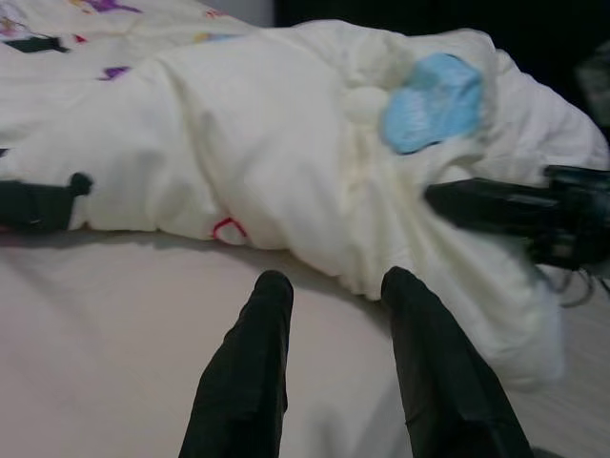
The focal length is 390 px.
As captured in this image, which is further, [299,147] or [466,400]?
[299,147]

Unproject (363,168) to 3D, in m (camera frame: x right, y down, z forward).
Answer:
(0.040, -0.042, 0.277)

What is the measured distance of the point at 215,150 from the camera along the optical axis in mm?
284

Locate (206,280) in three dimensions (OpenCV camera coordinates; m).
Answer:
(-0.076, 0.039, 0.295)

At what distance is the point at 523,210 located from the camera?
24.1 cm

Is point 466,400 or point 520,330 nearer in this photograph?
point 466,400

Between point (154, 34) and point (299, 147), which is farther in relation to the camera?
point (154, 34)

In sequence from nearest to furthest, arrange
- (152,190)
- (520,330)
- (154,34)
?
(520,330) < (152,190) < (154,34)

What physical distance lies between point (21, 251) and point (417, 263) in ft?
1.005

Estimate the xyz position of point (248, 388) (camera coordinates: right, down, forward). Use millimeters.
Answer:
(-10, 26, 64)

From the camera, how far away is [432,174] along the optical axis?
269mm

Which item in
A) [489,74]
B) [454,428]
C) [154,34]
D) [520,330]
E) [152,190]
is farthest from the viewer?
[154,34]

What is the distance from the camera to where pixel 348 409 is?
238mm

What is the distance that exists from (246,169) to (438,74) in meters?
0.173

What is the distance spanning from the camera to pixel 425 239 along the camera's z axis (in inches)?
10.10

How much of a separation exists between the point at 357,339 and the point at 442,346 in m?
0.202

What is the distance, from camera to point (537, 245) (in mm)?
249

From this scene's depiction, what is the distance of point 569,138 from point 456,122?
15.3 centimetres

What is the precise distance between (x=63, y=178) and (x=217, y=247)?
12.4 cm

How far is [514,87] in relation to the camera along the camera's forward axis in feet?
1.202

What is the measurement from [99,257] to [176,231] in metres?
0.062

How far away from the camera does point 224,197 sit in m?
0.292

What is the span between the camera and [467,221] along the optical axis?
0.254m
